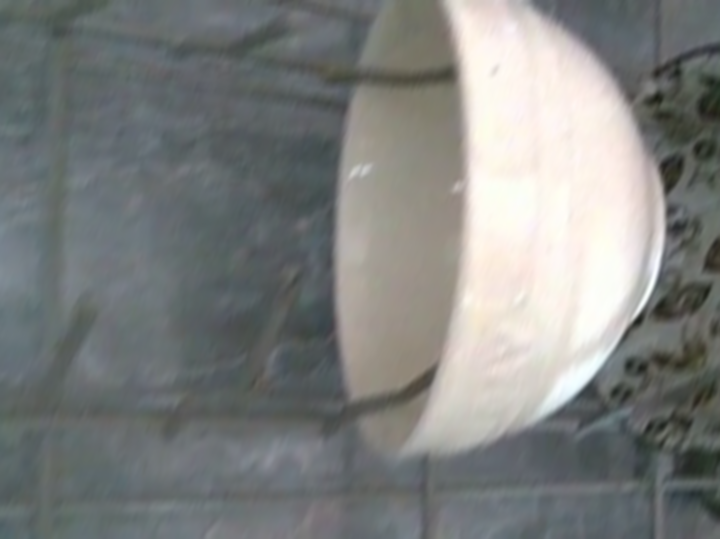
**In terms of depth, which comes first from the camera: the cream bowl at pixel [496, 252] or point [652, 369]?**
the cream bowl at pixel [496, 252]

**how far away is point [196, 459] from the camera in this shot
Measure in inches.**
approximately 11.7 in

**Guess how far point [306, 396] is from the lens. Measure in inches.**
approximately 12.3 in

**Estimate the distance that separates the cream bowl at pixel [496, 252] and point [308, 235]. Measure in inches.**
approximately 5.6 in

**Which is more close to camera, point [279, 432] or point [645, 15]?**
point [279, 432]

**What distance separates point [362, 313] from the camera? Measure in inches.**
approximately 11.0 in

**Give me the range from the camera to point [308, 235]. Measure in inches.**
approximately 12.6 in

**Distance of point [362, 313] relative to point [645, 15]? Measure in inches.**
approximately 7.6 in

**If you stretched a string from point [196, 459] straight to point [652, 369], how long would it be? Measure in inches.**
approximately 5.9 in

